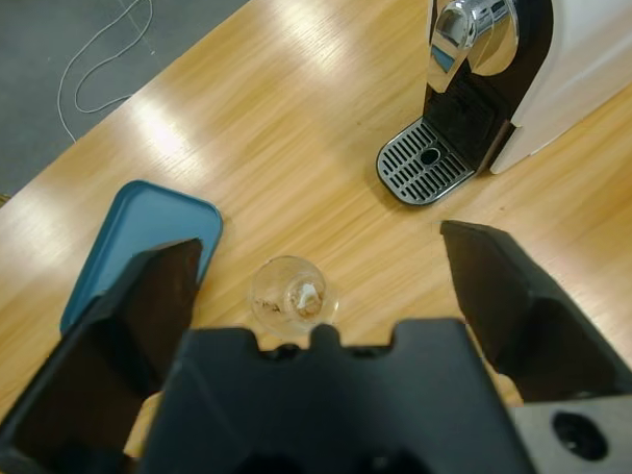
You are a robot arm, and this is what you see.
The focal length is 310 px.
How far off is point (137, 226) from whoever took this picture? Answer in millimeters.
424 mm
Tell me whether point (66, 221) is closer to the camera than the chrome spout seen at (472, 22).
no
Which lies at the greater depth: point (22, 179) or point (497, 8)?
point (22, 179)
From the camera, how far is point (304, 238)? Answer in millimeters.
366 mm
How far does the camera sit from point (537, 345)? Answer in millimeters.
72 mm
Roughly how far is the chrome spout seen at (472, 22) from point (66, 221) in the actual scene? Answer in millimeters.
537 mm
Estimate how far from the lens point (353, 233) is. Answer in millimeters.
353 mm
